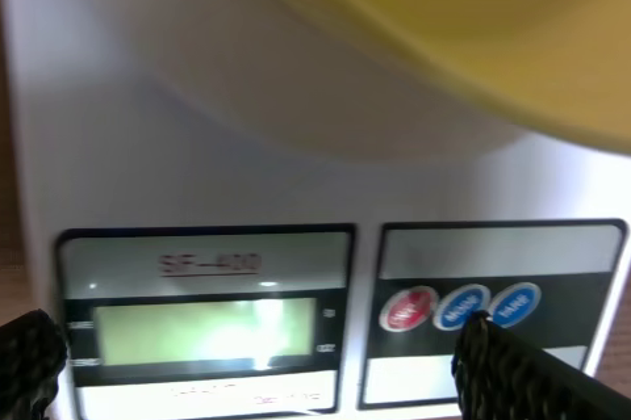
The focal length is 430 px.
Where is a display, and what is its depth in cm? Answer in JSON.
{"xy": [259, 330], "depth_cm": 10.5}
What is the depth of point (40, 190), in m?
0.088
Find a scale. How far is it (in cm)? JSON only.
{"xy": [266, 273], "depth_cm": 10.0}
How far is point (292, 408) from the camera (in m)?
0.114
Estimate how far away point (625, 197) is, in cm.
10.7
